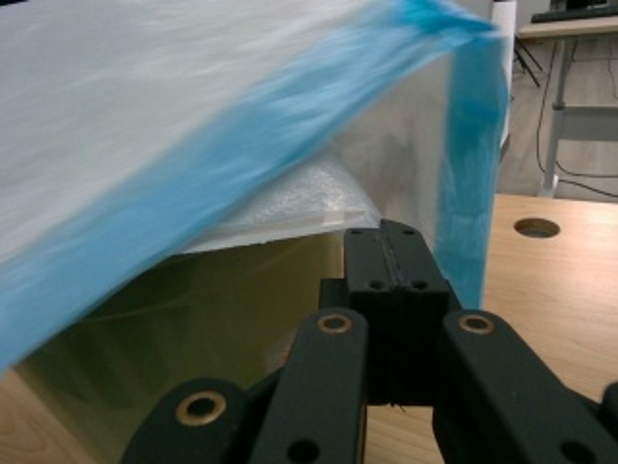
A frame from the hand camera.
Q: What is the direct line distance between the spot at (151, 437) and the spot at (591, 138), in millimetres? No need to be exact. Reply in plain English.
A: Between the spot at (151, 437) and the spot at (591, 138), the distance is 1983 millimetres.
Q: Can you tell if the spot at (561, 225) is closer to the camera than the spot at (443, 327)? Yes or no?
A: No
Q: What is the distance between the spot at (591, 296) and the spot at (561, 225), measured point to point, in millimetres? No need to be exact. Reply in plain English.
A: The distance separating the spot at (591, 296) and the spot at (561, 225) is roughly 135 millimetres.
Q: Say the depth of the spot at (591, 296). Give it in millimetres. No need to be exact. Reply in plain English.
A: From the viewpoint of this photo, the spot at (591, 296) is 355 millimetres away.
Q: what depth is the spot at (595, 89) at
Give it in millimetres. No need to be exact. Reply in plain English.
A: The distance from the camera to the spot at (595, 89) is 3033 millimetres.
